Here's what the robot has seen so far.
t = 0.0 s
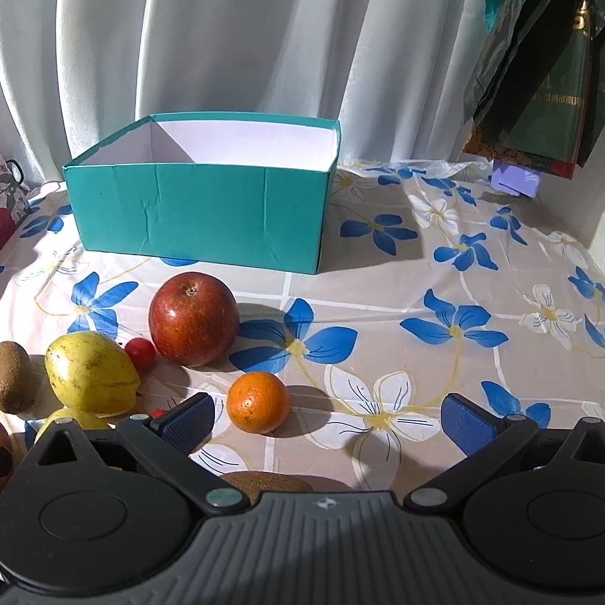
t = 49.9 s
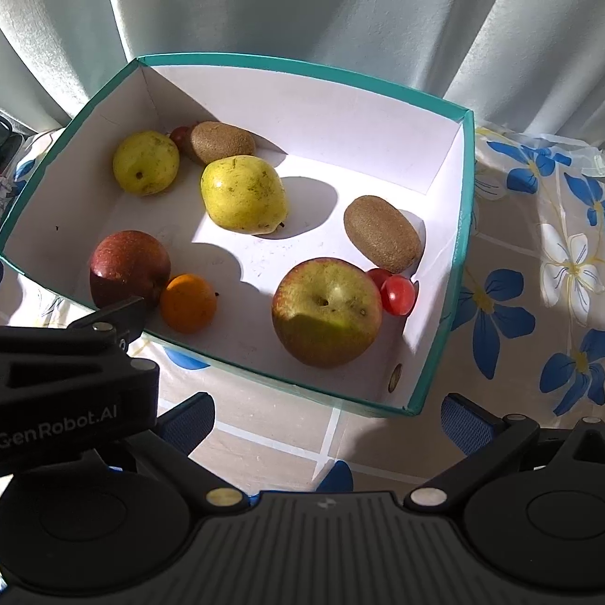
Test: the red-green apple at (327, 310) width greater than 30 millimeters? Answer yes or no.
Yes
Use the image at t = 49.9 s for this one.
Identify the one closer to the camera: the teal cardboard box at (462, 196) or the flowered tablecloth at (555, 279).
Looks like the teal cardboard box.
